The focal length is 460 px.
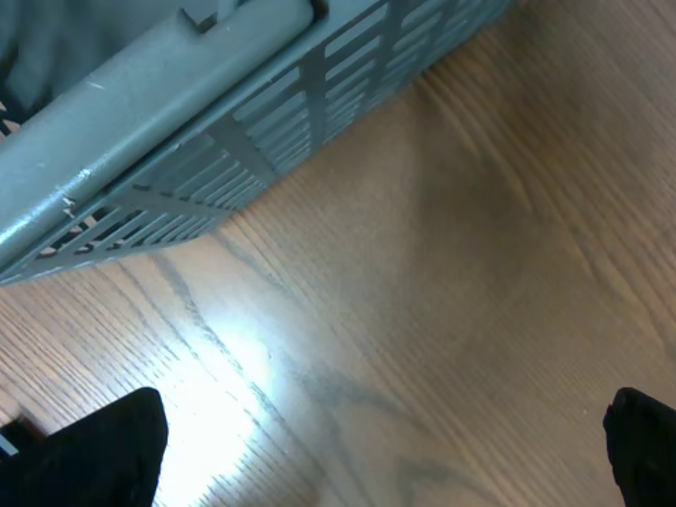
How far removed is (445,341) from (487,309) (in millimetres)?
42

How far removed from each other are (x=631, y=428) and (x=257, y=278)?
11.84 inches

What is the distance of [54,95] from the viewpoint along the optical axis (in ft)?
1.143

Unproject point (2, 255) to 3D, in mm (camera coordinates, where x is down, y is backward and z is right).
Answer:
(1, -119, -81)

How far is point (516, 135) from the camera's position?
357 millimetres

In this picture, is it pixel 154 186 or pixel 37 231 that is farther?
pixel 154 186

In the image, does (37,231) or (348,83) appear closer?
(37,231)

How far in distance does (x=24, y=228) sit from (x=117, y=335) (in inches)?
10.38

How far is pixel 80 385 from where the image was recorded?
0.356 meters

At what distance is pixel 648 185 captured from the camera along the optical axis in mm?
355

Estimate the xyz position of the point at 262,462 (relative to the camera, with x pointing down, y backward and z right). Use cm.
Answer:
(15.9, -35.3, -5.6)

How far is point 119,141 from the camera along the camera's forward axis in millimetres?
115

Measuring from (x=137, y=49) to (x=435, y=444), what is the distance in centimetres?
33.4

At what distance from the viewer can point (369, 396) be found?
353mm

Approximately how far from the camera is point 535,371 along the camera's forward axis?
35.2cm

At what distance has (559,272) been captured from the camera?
354mm
